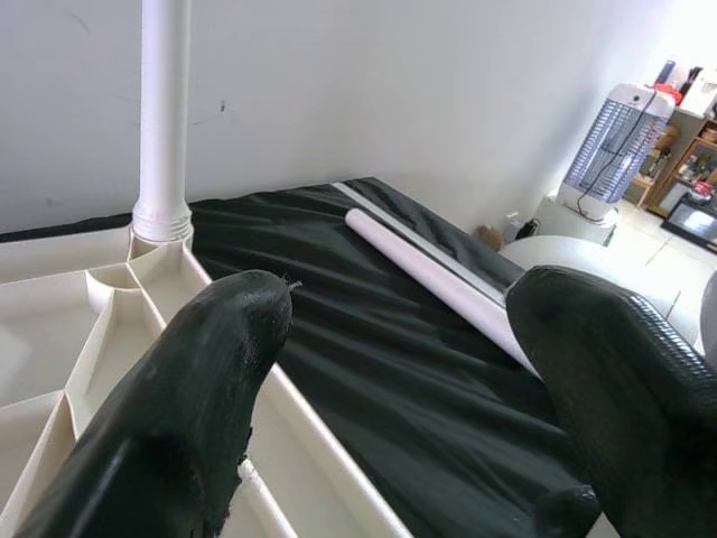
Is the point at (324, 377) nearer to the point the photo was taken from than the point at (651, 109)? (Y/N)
Y

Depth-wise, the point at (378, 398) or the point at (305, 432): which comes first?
the point at (305, 432)

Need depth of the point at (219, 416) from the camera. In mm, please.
65 mm

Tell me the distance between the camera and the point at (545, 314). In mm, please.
87 mm

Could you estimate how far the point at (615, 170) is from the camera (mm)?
1318 mm

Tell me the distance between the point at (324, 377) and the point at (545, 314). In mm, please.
340 mm

